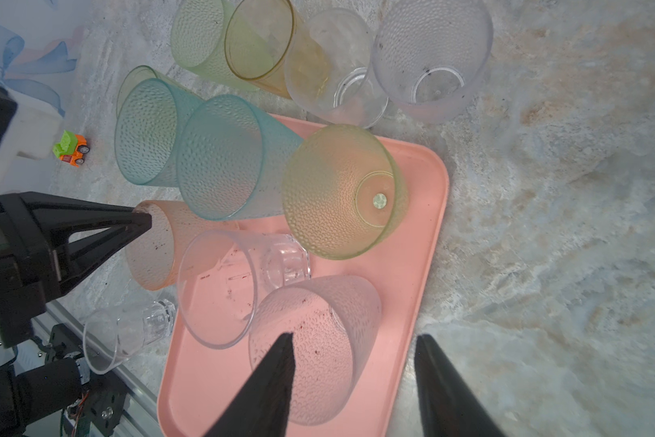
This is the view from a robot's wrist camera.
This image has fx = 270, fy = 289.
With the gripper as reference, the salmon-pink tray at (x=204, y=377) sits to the left.
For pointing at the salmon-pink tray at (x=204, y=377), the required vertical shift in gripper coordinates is down.
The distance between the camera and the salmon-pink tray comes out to 326 mm.
